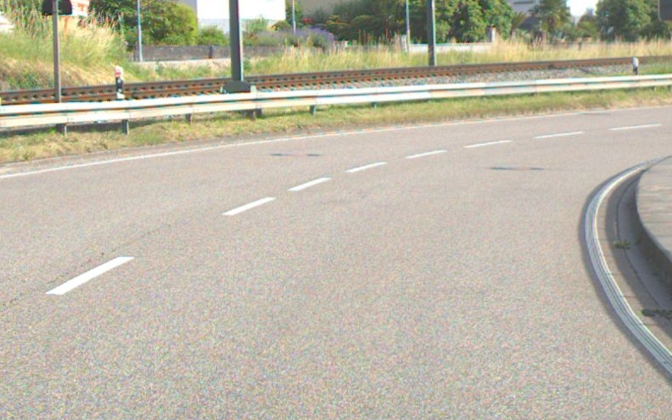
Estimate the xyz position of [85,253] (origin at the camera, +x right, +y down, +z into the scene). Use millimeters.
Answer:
(-1990, 343, 23435)

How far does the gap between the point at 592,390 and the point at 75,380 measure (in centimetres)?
253

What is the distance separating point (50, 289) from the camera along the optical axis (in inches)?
782

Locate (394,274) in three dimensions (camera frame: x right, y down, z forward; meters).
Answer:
(0.43, 0.48, 22.04)

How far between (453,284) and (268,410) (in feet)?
26.1

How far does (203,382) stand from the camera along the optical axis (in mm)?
14374

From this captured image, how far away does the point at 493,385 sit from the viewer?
14495 millimetres

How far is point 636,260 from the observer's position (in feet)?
79.5

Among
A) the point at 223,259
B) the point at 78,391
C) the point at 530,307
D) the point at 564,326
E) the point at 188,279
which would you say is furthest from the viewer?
the point at 223,259

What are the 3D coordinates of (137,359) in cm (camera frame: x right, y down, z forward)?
(-104, 77, 1548)

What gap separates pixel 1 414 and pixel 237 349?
3.38m

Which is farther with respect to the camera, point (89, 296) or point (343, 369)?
point (89, 296)

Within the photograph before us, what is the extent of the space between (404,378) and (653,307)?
514 centimetres

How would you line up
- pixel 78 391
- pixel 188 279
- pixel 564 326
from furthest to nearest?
1. pixel 188 279
2. pixel 564 326
3. pixel 78 391

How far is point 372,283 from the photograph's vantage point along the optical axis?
830 inches

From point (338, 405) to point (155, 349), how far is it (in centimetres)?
273

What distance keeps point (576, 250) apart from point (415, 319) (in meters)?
6.98

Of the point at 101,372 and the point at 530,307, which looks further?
the point at 530,307

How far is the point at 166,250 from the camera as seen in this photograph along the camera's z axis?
24.1 metres

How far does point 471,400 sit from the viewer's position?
1403cm

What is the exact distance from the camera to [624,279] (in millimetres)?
22097

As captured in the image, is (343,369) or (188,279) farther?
(188,279)

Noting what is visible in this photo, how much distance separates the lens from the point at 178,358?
15.6 metres
